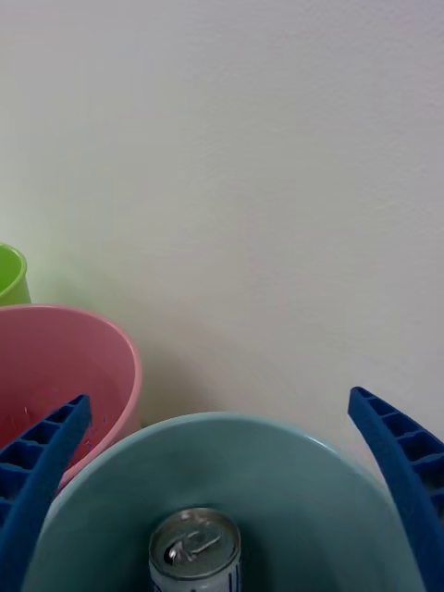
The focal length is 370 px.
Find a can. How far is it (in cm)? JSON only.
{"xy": [194, 550], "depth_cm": 19.8}
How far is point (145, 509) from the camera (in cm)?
20.5
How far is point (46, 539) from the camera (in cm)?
15.3
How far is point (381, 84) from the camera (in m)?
0.207
